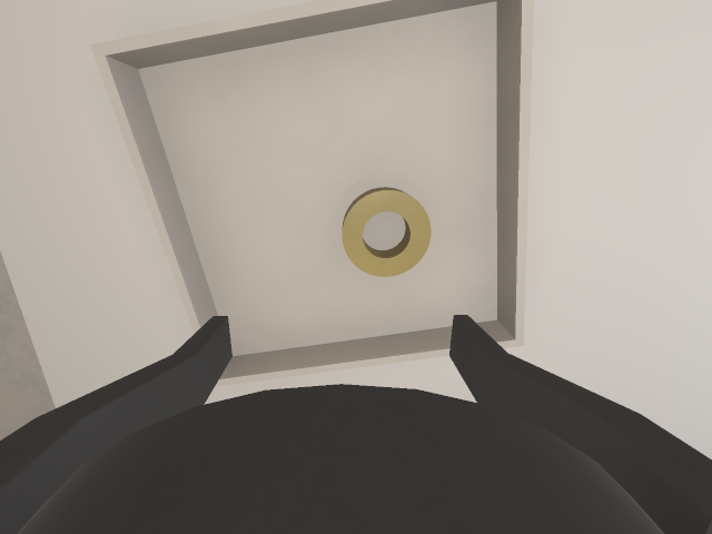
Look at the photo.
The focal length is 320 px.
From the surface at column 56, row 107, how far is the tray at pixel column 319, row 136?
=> 17 cm
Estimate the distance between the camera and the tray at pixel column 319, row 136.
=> 21 cm
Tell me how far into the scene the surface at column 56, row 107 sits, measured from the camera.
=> 20 cm
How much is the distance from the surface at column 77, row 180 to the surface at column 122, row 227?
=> 4 cm
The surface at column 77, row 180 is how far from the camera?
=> 22 cm
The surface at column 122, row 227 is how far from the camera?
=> 23 cm
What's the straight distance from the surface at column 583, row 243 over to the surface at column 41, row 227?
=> 40 cm
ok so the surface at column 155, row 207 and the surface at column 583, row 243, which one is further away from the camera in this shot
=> the surface at column 583, row 243
